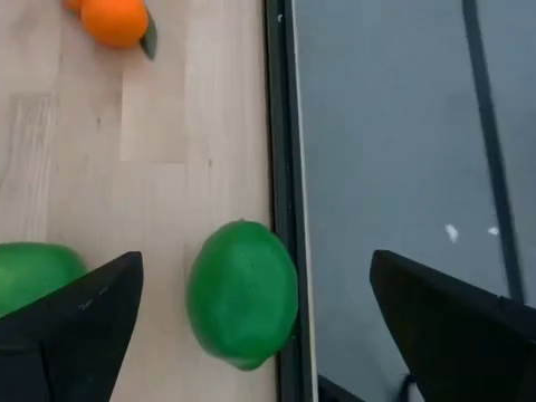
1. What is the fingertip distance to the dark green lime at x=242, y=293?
about 0.101 metres
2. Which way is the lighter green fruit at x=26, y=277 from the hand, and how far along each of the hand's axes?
left by 0.120 metres; down by 0.054 metres; forward by 0.078 metres
